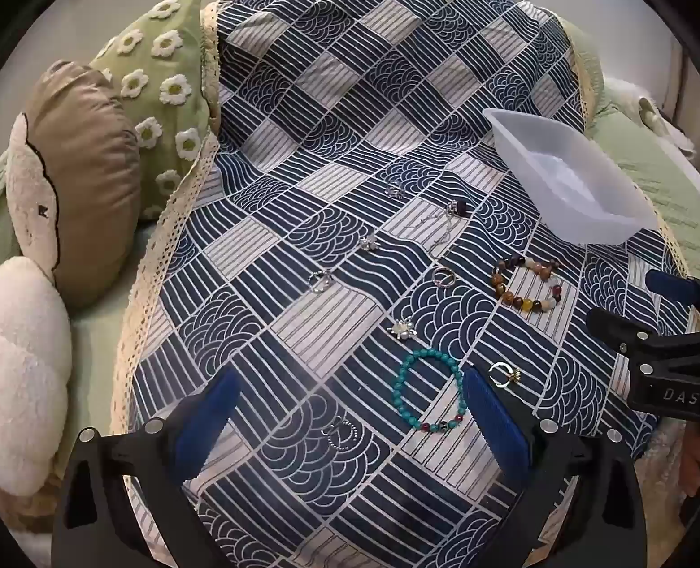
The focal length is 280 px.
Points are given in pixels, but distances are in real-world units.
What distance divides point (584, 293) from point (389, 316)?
8.43 inches

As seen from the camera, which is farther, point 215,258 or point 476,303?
point 215,258

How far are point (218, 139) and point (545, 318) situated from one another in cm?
50.0

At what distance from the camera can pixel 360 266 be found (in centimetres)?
25.8

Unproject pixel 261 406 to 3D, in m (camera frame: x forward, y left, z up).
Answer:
(0.186, 0.067, -0.092)

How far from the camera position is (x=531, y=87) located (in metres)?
0.317

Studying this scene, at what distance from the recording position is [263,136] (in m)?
0.380

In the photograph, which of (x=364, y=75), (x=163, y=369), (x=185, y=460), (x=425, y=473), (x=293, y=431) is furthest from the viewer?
(x=364, y=75)

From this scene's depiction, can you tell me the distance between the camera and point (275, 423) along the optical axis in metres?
0.178

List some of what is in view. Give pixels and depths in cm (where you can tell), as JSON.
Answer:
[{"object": "patterned cloth", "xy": [304, 127], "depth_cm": 38.1}, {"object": "thin chain", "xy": [438, 235]}]

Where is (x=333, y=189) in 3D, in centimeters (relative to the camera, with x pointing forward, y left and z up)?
(33.9, 2.1, 12.2)

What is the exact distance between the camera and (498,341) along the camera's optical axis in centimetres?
19.9

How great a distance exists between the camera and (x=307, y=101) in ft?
1.170

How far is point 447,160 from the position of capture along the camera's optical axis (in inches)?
13.96

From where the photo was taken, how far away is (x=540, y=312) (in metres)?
0.208

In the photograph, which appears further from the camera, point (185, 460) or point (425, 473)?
point (425, 473)

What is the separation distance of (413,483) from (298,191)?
1.118 ft

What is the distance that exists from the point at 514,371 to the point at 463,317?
63 millimetres
